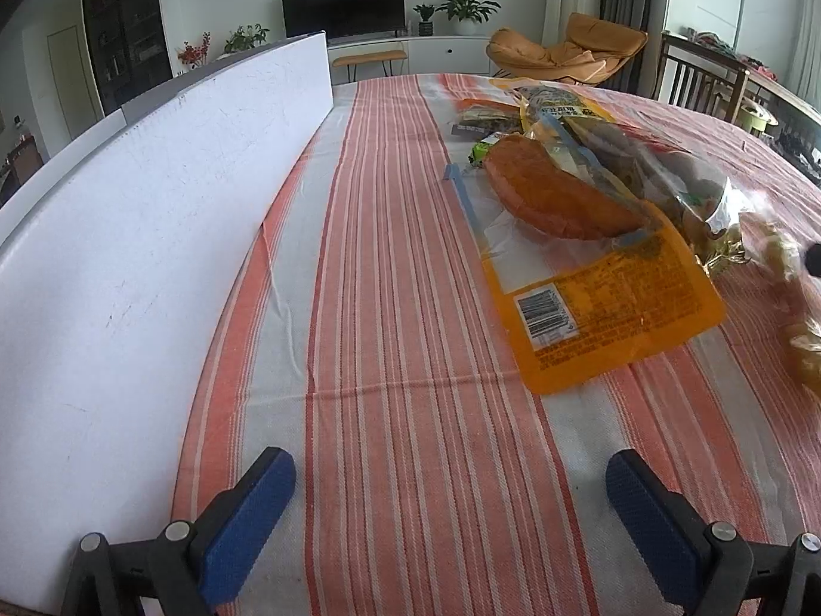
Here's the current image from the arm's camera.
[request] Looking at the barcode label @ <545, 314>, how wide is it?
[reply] The barcode label @ <545, 314>: about 0.018 metres.
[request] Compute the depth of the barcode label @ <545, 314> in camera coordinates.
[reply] I'd estimate 0.140 metres.
